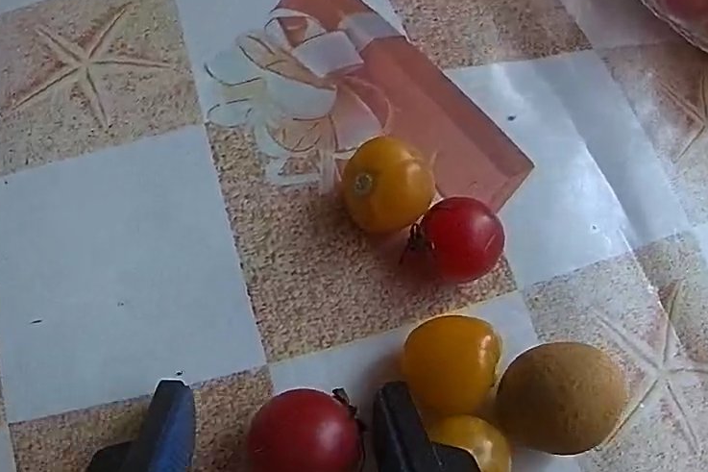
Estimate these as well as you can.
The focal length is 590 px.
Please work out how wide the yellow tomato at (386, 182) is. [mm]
21 millimetres.
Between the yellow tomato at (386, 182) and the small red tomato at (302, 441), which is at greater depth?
The yellow tomato.
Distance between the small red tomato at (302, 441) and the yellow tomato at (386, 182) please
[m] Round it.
0.06 metres.
